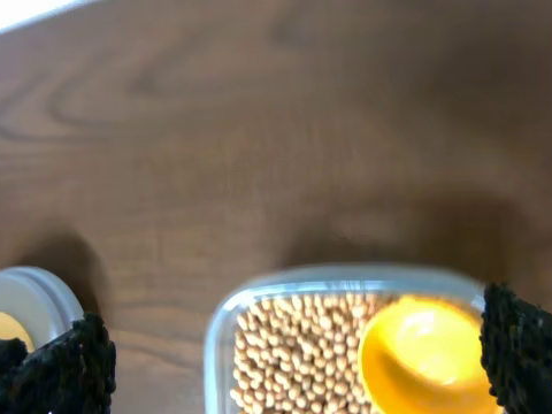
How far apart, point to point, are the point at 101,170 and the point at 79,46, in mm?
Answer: Best guess: 132 mm.
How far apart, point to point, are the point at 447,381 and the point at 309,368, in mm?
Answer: Best guess: 71 mm.
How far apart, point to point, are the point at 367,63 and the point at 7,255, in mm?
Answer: Best guess: 381 mm.
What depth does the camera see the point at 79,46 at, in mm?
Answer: Its depth is about 367 mm.
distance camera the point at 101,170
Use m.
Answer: Maybe 0.342 m.
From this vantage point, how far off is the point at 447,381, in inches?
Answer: 7.3 in from the camera.
